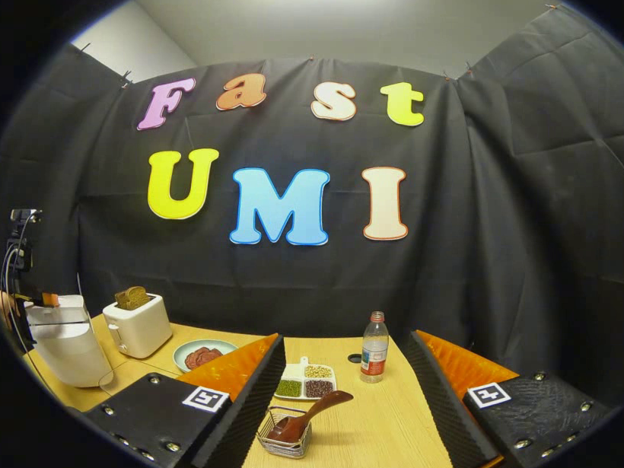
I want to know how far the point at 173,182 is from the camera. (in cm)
86.4
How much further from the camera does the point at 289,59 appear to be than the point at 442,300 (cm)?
15.5
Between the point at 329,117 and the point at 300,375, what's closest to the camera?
point at 300,375
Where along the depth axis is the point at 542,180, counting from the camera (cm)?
46.1
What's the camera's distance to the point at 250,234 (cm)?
86.3
